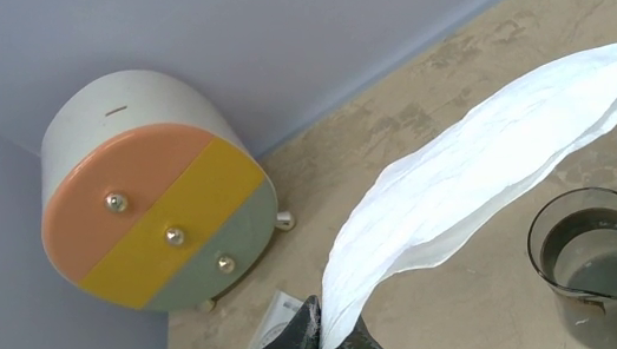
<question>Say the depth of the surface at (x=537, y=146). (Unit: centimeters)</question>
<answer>From the viewpoint of this photo, the surface at (x=537, y=146) is 12.2 centimeters away.</answer>
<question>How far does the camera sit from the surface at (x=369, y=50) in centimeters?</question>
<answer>The distance between the camera and the surface at (x=369, y=50) comes out to 69.9 centimeters.</answer>
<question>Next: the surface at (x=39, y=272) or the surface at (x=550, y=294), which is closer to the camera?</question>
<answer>Between the surface at (x=39, y=272) and the surface at (x=550, y=294), the one closer to the camera is the surface at (x=550, y=294).</answer>
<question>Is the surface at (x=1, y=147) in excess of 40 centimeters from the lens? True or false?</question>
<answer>True</answer>
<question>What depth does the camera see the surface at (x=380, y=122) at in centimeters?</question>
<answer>In camera coordinates, the surface at (x=380, y=122) has a depth of 65.9 centimeters.</answer>
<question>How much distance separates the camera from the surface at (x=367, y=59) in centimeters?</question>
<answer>In this image, the depth of the surface at (x=367, y=59) is roughly 71.0 centimeters.</answer>
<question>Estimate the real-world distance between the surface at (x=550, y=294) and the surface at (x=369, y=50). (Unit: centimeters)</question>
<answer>The vector from the surface at (x=550, y=294) to the surface at (x=369, y=50) has a length of 41.3 centimeters.</answer>
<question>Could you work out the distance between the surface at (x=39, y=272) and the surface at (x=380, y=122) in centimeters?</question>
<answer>The vector from the surface at (x=39, y=272) to the surface at (x=380, y=122) has a length of 46.2 centimeters.</answer>
